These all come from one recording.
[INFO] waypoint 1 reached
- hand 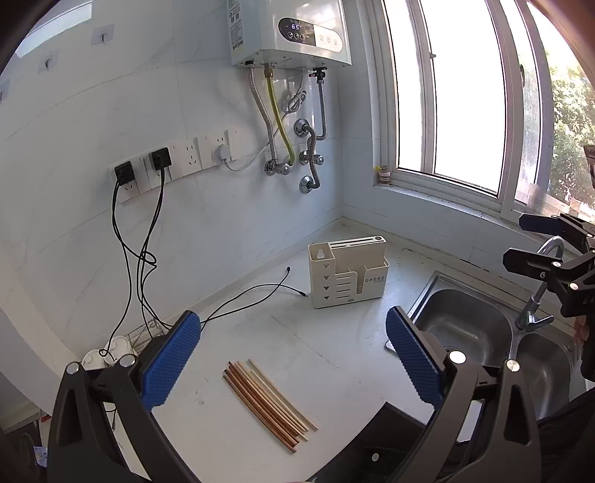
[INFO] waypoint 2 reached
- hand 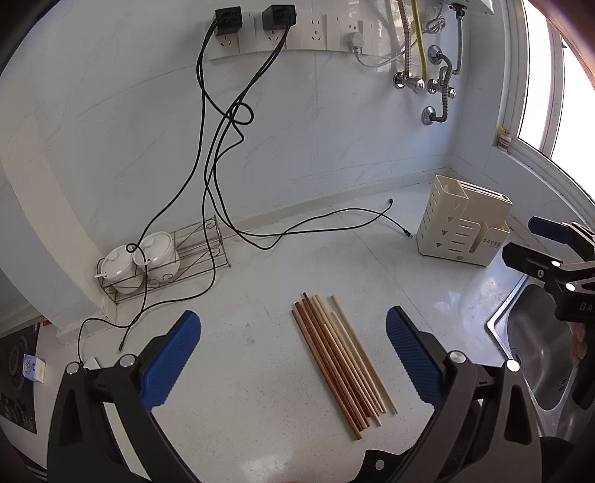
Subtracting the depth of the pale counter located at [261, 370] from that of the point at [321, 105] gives 3.7 in.
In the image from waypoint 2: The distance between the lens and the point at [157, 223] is 17.9 in.
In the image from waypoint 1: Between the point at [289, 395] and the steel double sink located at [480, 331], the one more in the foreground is the point at [289, 395].
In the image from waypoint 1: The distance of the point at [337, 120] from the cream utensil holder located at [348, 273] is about 24.0 in.
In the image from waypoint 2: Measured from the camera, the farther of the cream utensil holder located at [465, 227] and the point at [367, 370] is the cream utensil holder located at [465, 227].
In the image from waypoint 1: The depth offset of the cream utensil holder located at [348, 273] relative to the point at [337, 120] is -8.6 in.
